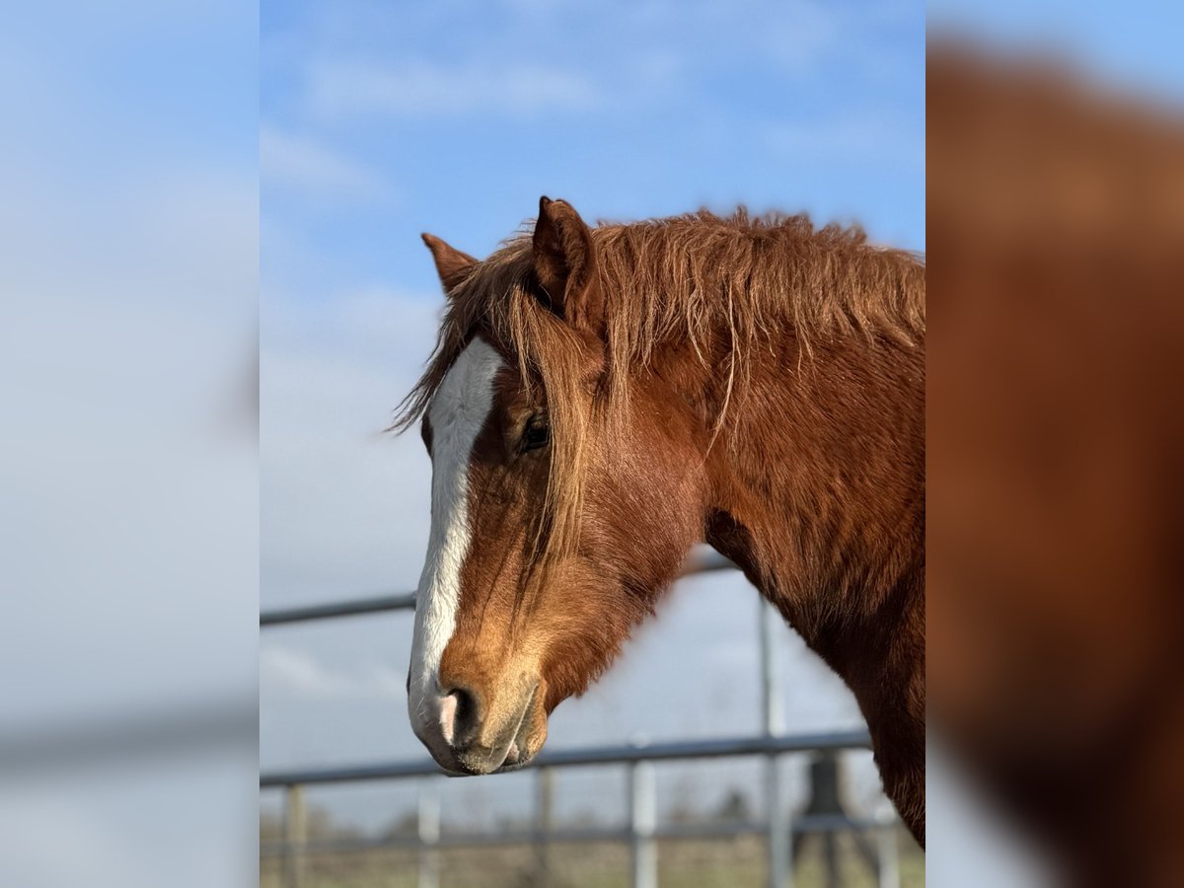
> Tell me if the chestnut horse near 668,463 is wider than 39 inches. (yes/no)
No
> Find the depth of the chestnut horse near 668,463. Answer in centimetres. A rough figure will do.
Relative to the camera, the chestnut horse near 668,463 sits at a depth of 173 centimetres.
